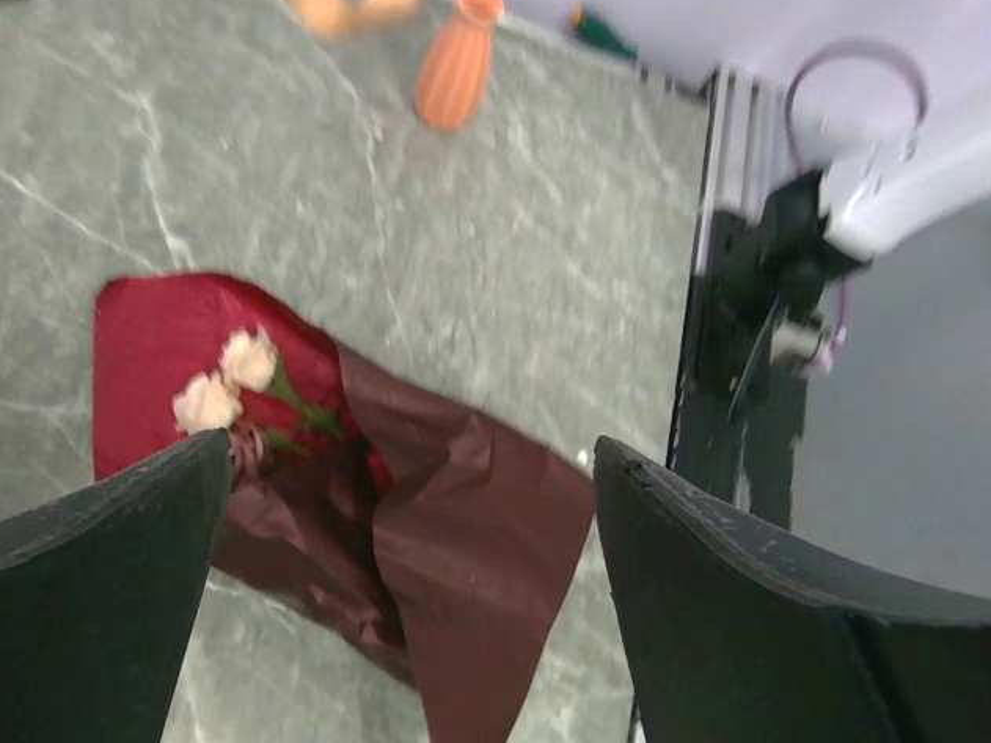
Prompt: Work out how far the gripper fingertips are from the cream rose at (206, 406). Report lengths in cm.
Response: Roughly 34.6 centimetres.

